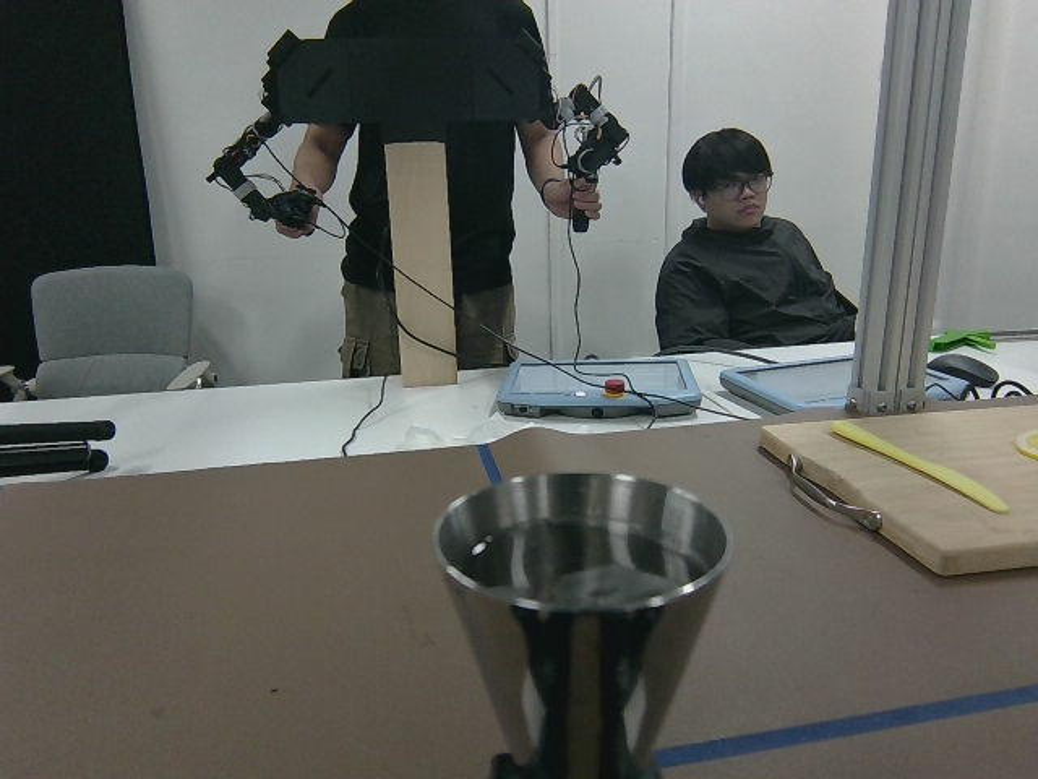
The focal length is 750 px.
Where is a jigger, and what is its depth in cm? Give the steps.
Location: (581, 666)
Endpoints: (464, 626), (701, 626)
Size in pixels = 701 - 464 = 237 px
Physical size ~ 6.1 cm
Depth = focal length * physical size / size in pixels = 750 * 6.1 / 237 = 19.3 cm
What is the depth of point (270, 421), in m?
1.116
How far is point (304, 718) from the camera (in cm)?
34.3
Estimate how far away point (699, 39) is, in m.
2.502
